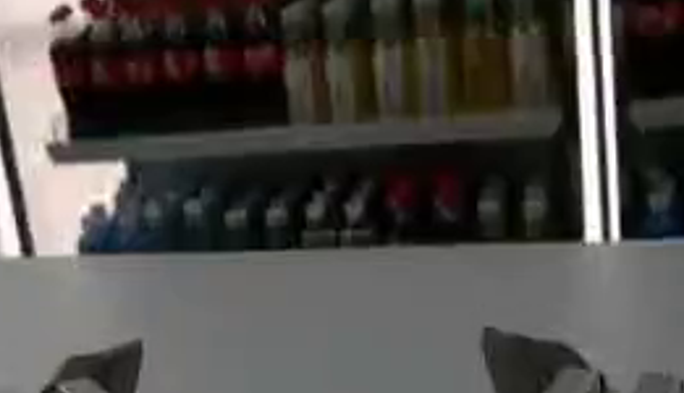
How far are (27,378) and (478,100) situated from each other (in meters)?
0.981

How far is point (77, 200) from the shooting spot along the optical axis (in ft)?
7.630

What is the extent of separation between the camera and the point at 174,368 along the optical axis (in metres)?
0.508

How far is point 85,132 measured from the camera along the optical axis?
154.2 centimetres

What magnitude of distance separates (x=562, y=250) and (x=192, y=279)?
0.872 feet

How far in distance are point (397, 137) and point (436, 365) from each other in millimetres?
919

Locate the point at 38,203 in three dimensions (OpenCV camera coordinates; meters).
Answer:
(-0.841, 0.018, 2.355)

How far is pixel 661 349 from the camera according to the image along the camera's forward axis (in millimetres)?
468

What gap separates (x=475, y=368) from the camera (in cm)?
47.0

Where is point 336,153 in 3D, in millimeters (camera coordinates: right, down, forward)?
(-13, -81, 1634)

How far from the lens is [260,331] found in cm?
54.2

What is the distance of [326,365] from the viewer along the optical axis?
491 millimetres

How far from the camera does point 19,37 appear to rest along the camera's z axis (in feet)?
7.312

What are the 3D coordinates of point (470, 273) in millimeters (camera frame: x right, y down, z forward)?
(85, 52, 593)

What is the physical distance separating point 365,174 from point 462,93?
12.38 inches

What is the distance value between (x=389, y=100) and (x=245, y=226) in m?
0.336

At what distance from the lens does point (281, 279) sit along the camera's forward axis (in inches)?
24.43
